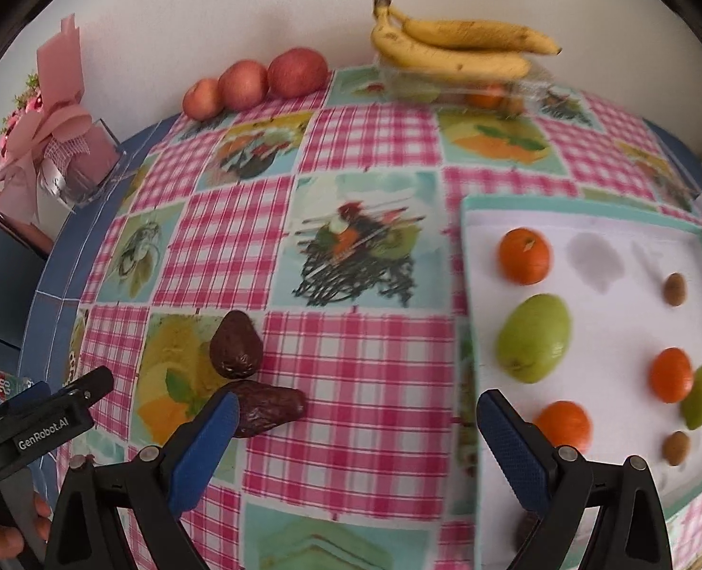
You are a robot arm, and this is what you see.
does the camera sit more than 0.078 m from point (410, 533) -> yes
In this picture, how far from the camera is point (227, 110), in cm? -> Roughly 36.0 cm.
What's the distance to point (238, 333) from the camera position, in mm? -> Its depth is about 164 mm.
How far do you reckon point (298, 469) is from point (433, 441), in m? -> Somewhere around 0.081 m.
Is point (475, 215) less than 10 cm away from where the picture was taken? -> no
